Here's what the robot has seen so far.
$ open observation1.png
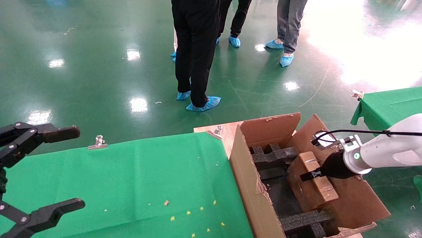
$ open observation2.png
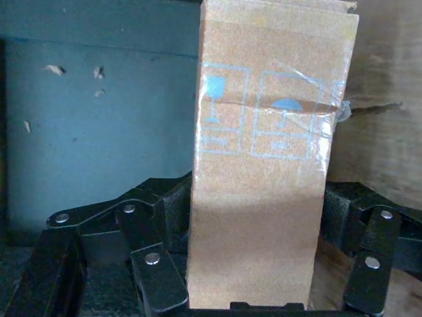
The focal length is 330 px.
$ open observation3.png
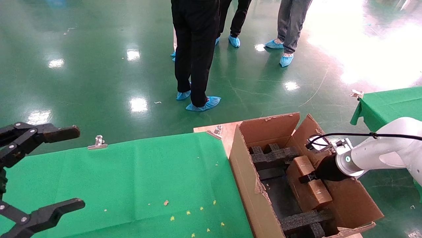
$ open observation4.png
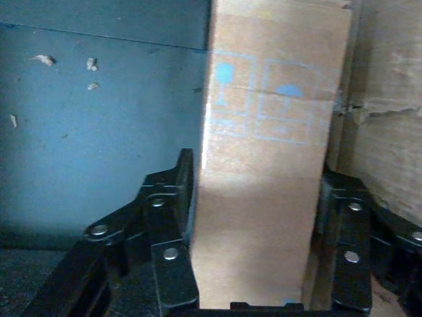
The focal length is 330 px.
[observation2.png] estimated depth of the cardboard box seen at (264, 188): 5 inches
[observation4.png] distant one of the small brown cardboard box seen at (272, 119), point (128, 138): point (128, 138)
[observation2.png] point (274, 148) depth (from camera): 5 inches
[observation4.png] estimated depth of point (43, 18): 10 inches
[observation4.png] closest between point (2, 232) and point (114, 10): point (114, 10)
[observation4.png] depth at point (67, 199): 12 inches
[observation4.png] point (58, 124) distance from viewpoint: 11 inches
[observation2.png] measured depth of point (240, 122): 5 inches
